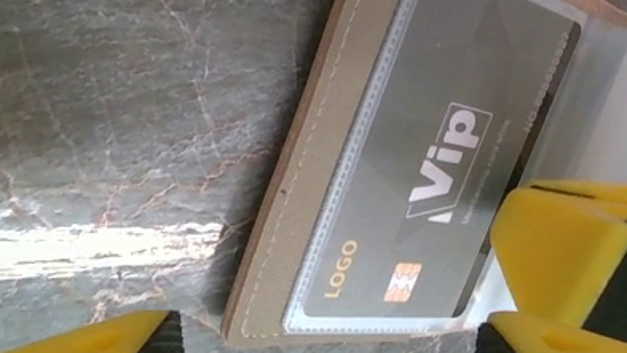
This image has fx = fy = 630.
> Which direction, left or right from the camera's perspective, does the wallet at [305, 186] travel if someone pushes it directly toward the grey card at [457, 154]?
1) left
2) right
2
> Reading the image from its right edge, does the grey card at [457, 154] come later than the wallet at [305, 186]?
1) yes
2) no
2
